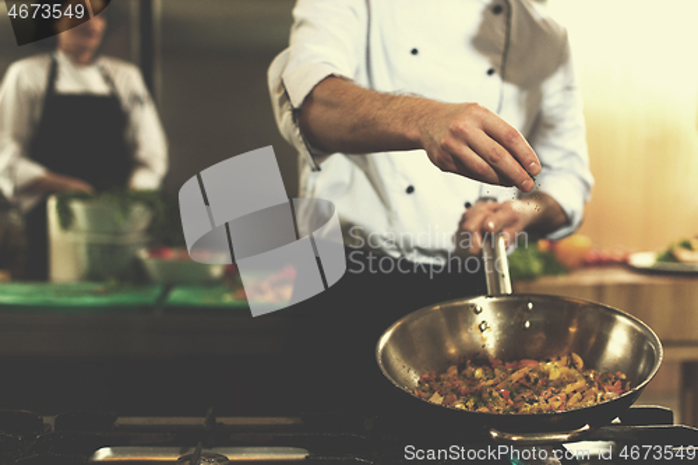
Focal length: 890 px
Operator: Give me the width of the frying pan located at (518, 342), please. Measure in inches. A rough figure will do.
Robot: 11in
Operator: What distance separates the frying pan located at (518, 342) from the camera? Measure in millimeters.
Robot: 890mm
